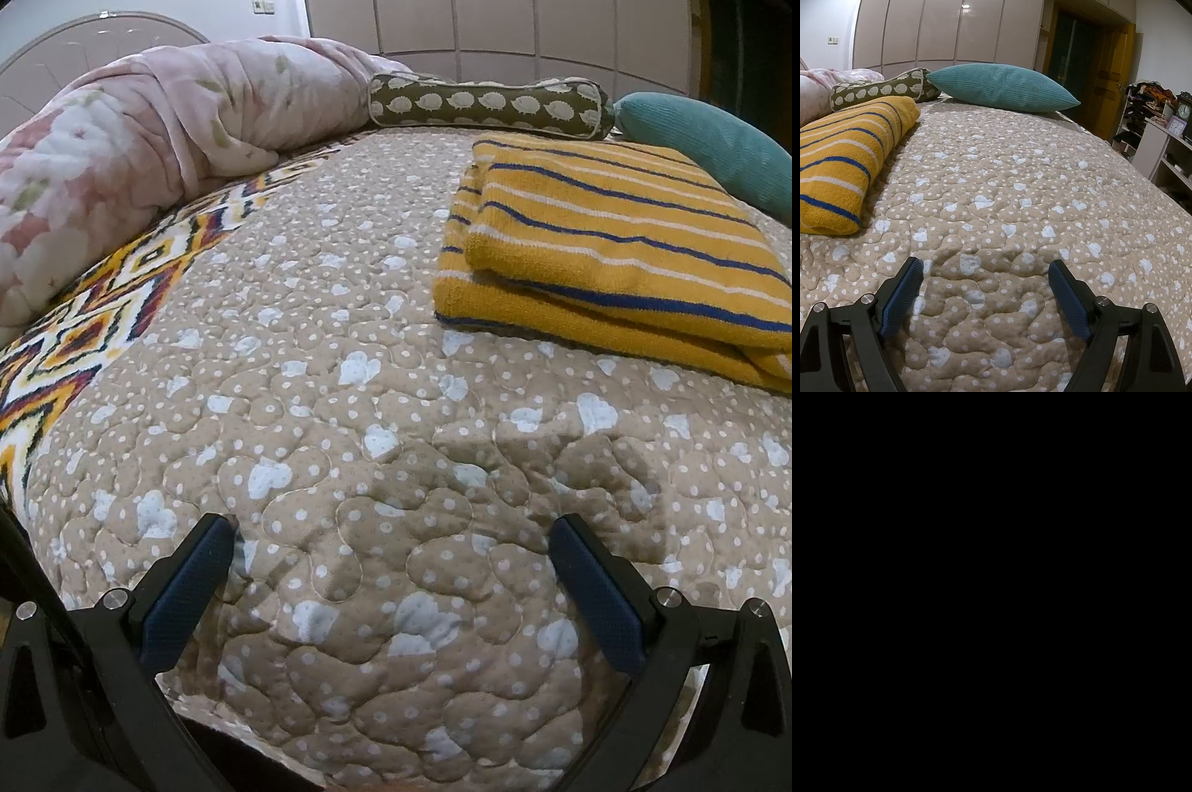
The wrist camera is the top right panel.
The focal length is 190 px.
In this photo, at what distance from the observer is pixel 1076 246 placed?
5.31 inches

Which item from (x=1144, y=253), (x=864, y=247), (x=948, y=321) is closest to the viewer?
(x=948, y=321)

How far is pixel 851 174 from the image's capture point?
111 mm

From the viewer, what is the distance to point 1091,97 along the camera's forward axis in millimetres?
2701

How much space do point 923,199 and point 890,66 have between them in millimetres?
2301

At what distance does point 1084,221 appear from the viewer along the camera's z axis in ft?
0.53

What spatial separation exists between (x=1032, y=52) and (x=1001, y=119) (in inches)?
81.32

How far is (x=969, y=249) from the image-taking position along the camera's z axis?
0.12 m

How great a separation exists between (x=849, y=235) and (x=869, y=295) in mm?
72

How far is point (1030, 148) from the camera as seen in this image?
0.28m

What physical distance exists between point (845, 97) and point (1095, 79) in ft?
11.55

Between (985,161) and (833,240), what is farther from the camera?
(985,161)

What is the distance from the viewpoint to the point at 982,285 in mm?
104

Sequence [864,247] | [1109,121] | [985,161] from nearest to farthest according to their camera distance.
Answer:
[864,247] < [985,161] < [1109,121]

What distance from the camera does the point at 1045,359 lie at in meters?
0.07

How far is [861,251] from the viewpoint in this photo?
101 millimetres

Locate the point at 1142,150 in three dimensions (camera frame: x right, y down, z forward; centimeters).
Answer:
(128.3, -41.7, 124.4)

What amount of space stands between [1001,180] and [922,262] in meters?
0.12

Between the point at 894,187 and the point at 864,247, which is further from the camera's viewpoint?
the point at 894,187

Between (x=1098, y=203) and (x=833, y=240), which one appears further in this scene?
(x=1098, y=203)

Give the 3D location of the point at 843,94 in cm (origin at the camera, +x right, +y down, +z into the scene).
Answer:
(-52.3, -37.4, 42.3)

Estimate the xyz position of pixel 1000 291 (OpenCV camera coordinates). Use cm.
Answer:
(0.3, 5.7, 10.2)

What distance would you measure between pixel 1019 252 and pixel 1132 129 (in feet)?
8.05
